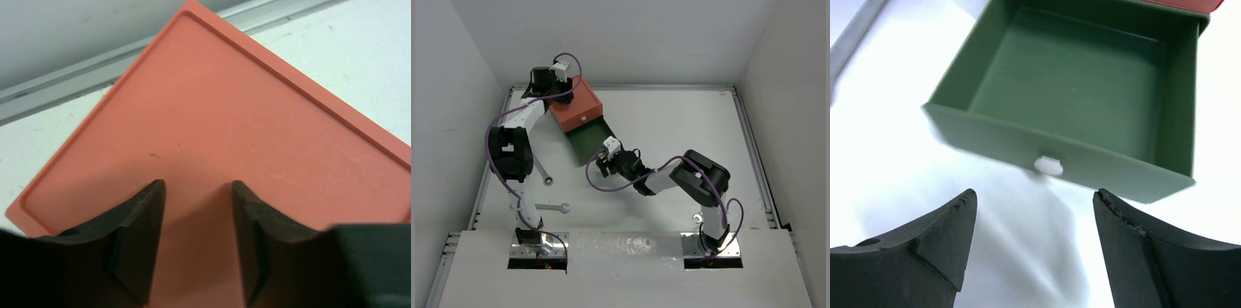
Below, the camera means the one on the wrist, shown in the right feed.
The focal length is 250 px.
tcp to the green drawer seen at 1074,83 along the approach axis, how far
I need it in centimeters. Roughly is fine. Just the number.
15

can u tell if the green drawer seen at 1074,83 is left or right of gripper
right

